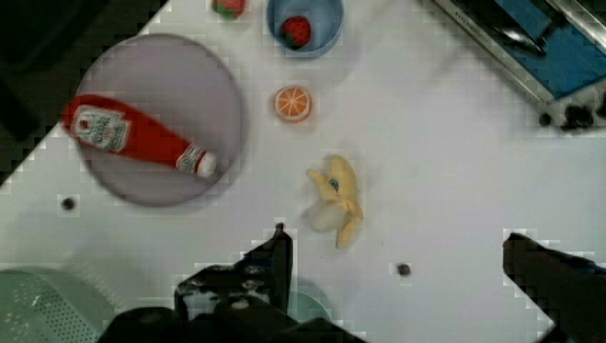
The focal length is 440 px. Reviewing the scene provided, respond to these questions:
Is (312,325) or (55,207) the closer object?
(312,325)

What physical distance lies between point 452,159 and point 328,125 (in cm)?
18.3

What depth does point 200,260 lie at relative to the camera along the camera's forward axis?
1.998 ft

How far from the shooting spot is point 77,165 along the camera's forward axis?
597 millimetres

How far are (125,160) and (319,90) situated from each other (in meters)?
0.28

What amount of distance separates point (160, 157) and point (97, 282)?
203 millimetres

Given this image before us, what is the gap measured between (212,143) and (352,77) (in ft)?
0.71

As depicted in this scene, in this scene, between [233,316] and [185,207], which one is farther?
[185,207]

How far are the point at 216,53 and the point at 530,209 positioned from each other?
1.626 ft

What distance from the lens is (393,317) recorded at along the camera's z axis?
61.5 centimetres

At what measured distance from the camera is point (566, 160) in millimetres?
636

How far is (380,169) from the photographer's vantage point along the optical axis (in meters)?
0.62

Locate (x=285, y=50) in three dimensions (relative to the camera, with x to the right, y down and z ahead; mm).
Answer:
(-34, -160, 608)

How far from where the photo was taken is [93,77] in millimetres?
587

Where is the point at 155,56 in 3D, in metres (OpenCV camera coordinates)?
(-0.209, -0.149, 0.597)

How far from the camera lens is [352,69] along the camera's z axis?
0.62 m

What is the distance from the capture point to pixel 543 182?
634 mm

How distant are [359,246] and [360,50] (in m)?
0.27

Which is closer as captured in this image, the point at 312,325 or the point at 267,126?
the point at 312,325

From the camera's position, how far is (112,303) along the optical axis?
0.60 m

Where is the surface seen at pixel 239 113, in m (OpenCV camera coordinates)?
(-0.098, -0.074, 0.613)
